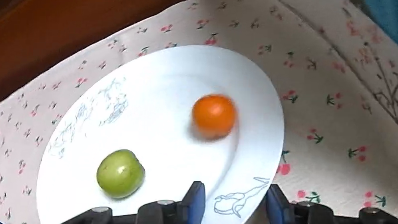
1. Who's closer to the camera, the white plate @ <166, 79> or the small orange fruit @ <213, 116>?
small orange fruit
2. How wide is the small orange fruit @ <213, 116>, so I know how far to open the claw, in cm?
2.9
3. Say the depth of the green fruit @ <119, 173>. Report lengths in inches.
6.5
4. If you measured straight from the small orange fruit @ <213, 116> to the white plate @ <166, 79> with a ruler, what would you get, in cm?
6.5
